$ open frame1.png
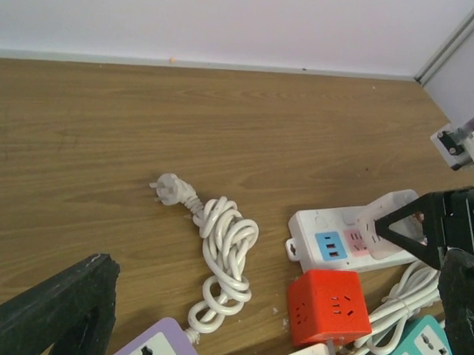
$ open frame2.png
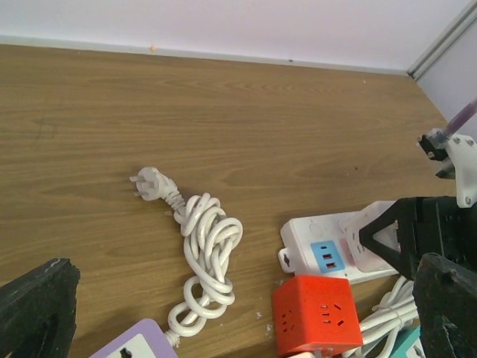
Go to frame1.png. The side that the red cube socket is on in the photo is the right.
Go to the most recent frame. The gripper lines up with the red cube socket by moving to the right.
